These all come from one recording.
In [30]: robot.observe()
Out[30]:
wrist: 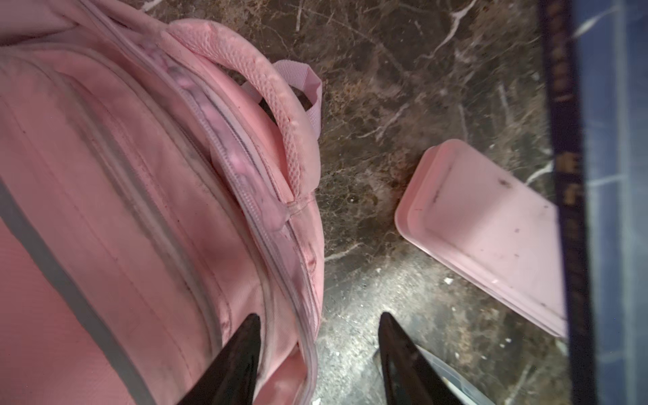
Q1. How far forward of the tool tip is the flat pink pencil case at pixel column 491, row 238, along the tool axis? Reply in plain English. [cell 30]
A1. Along where the gripper points, the separation between its tips and the flat pink pencil case at pixel column 491, row 238 is 8.7 centimeters.

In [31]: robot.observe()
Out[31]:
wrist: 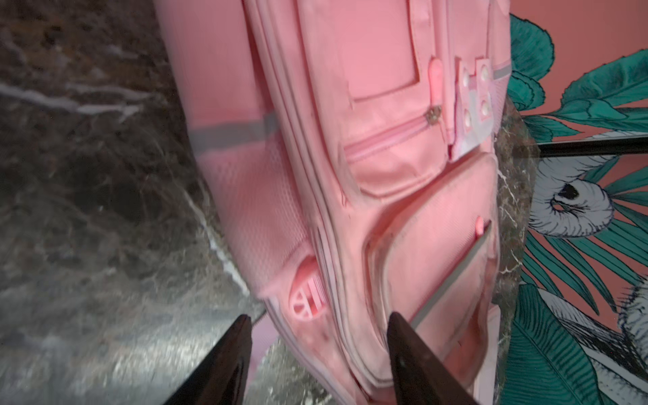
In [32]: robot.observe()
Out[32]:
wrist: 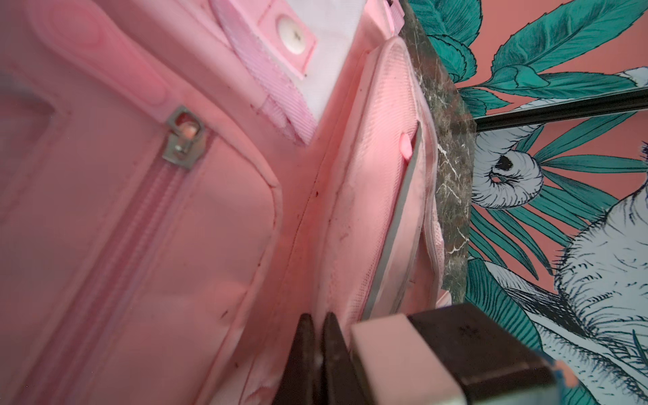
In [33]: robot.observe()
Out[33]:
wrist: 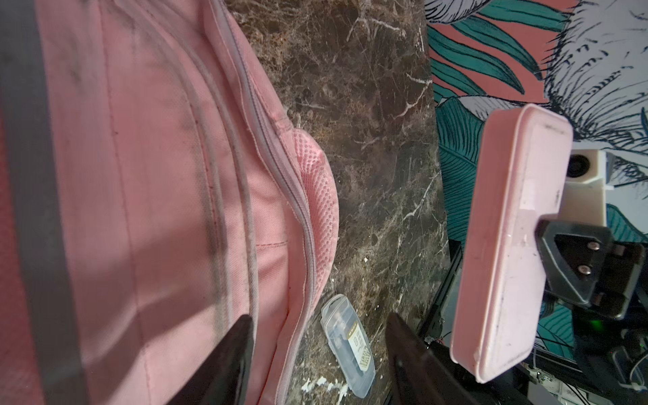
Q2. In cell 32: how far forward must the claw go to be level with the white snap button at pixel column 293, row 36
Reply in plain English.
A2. Depth-wise, along the approach, the white snap button at pixel column 293, row 36 lies in front of the fingers by 5.0 centimeters.

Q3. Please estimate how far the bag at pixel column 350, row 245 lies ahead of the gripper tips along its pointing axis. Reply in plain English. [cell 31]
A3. Projected onto the approach axis, the distance from the fingertips to the bag at pixel column 350, row 245 comes to 3.9 centimeters.

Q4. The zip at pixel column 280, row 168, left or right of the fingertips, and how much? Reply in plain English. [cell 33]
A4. In the left-right direction, the zip at pixel column 280, row 168 is displaced from the claw by 2.0 centimeters left.

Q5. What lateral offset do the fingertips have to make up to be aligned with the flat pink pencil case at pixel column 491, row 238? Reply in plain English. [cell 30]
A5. The horizontal offset in the image from the tool tip to the flat pink pencil case at pixel column 491, row 238 is 14.4 centimeters right.

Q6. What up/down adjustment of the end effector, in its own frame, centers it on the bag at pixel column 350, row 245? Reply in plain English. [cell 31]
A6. In the eye-in-hand camera, the up/down gap between the gripper's aim and the bag at pixel column 350, row 245 is 0.8 centimeters up.

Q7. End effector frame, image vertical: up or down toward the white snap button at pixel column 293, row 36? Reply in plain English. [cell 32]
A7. To point straight at the white snap button at pixel column 293, row 36, the robot's hand shifts in its camera picture up.

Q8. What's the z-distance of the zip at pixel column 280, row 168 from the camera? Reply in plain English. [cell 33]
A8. The camera sees the zip at pixel column 280, row 168 at a depth of 13.4 centimeters.

